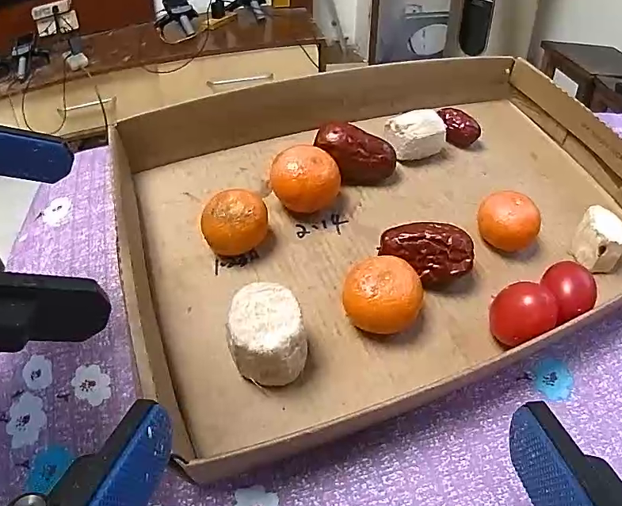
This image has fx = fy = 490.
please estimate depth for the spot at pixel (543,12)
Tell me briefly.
About 174.7 cm.
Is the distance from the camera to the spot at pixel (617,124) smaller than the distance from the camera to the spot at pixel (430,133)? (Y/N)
N.
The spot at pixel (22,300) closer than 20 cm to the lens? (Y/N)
Y.
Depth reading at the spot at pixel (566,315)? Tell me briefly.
19.7 cm, roughly.
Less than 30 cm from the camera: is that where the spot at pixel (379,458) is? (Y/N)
Y.
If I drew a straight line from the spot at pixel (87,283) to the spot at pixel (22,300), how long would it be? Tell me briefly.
~1.8 cm
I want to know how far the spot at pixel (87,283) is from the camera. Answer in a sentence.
I'd estimate 11.3 cm.
